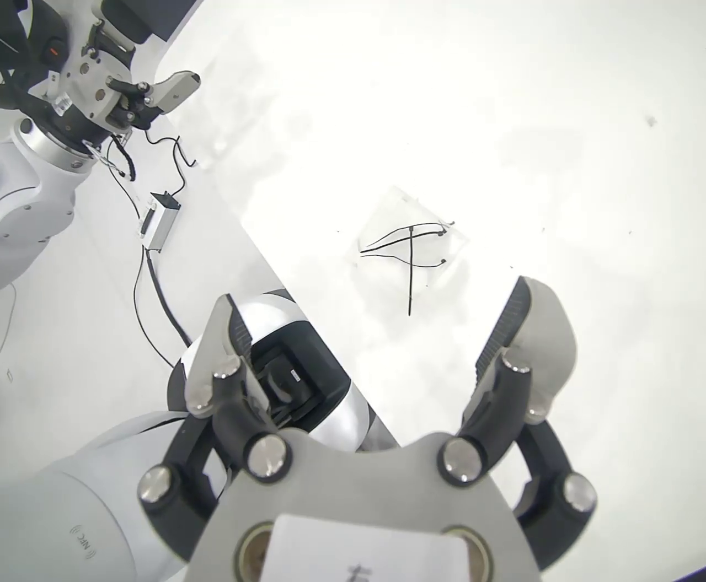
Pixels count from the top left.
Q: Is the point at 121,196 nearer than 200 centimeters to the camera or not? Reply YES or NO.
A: YES
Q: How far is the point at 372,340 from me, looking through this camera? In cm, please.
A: It's roughly 32.1 centimeters from the lens.
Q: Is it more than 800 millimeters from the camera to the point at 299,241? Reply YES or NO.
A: NO
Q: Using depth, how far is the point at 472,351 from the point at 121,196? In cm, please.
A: Approximately 188.2 centimeters.
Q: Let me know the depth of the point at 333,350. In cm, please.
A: Around 33.5 centimeters.
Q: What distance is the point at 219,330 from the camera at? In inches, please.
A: Around 3.8 inches.
